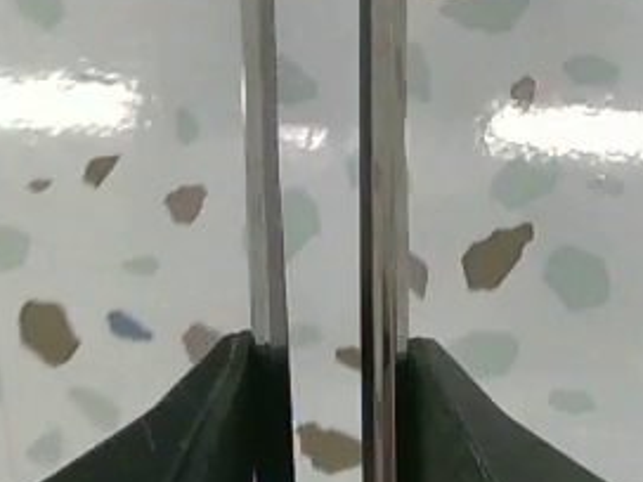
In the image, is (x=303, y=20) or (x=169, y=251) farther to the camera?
(x=169, y=251)

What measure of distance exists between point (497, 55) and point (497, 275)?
52 millimetres

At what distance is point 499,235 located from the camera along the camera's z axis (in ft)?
0.70

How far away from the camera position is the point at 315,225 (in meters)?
0.21

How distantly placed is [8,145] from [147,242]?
0.04 metres

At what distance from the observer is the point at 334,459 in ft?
0.80

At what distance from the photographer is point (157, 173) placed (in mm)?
211

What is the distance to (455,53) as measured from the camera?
0.19 metres

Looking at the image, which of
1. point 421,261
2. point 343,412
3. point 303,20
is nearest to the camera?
point 303,20

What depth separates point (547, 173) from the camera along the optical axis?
0.20 m

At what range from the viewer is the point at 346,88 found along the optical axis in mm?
199

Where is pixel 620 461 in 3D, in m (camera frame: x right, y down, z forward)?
(0.078, 0.057, 0.239)

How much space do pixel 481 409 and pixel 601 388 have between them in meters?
0.13

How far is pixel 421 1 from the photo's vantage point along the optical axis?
0.19m

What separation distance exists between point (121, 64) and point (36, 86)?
20 mm

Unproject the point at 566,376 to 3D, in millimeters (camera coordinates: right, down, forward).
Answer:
(60, 34, 228)

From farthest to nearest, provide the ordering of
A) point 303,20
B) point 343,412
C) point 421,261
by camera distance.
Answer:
1. point 343,412
2. point 421,261
3. point 303,20

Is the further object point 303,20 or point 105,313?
point 105,313

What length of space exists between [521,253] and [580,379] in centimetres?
3.9

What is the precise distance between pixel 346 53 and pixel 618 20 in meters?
0.06

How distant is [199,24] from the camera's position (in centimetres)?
19.5

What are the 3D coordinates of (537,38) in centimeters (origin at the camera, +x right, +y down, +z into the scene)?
(4.5, -4.2, 19.2)
